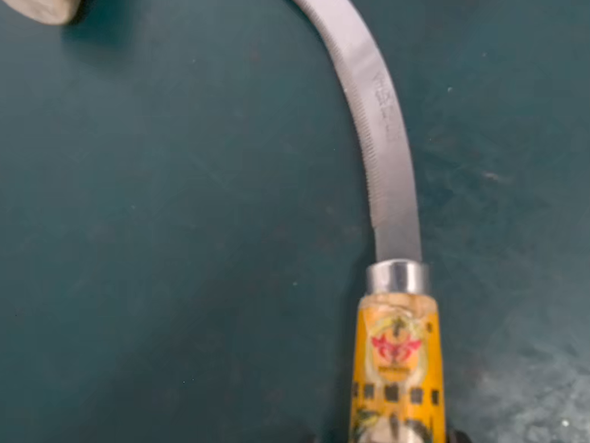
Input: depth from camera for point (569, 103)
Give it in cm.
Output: 10.1 cm
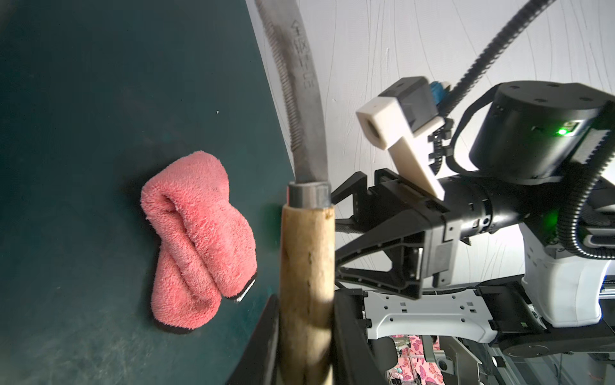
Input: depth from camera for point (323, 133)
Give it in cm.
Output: 6.7 cm
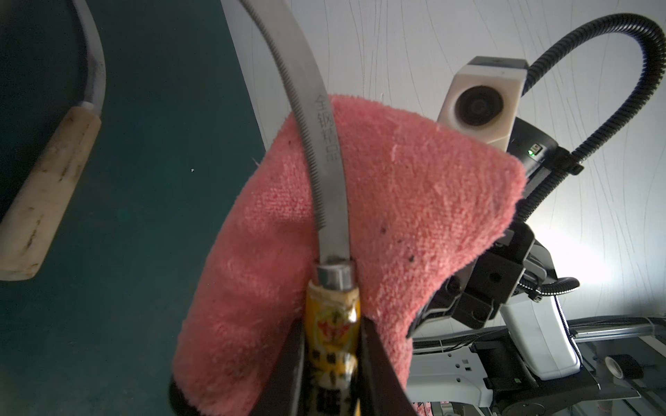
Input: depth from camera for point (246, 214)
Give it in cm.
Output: 7.5 cm
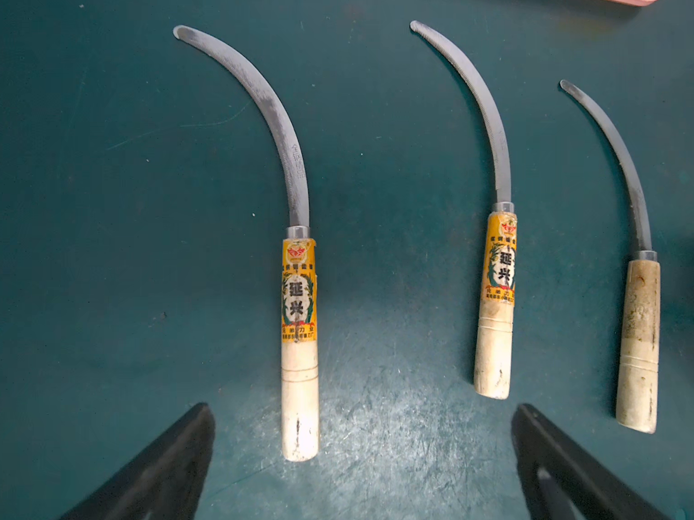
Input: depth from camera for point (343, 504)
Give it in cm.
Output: 20.4 cm
